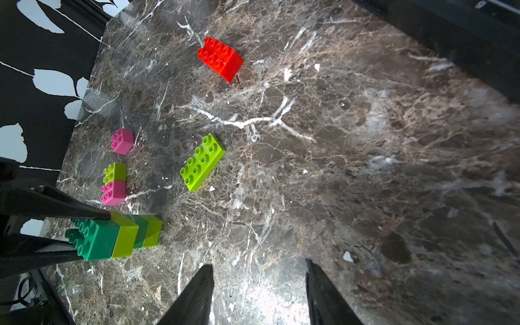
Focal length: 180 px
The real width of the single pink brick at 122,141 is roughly 43mm.
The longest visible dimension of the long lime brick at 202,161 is 65mm.
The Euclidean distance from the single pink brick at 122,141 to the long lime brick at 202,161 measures 209mm.
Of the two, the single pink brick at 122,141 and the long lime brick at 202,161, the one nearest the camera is the long lime brick.
